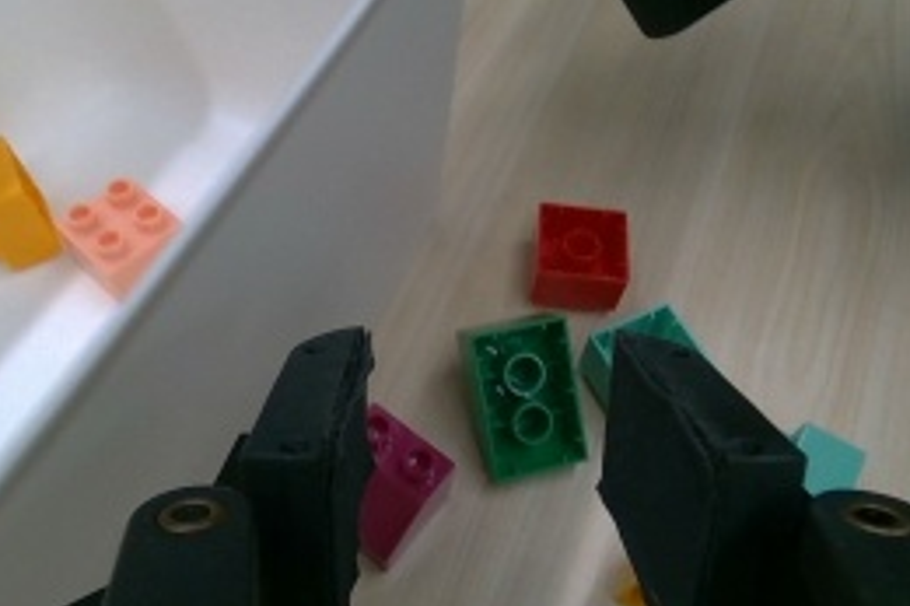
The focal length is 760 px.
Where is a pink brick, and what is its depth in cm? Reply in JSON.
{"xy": [120, 232], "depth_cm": 25.7}
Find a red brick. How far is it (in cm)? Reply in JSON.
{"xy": [582, 253], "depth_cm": 27.7}
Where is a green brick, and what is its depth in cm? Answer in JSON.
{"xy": [526, 397], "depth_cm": 24.6}
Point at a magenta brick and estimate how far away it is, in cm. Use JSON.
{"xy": [400, 481], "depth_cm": 21.6}
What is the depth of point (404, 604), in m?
0.228
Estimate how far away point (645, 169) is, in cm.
31.7
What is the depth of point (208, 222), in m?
0.109
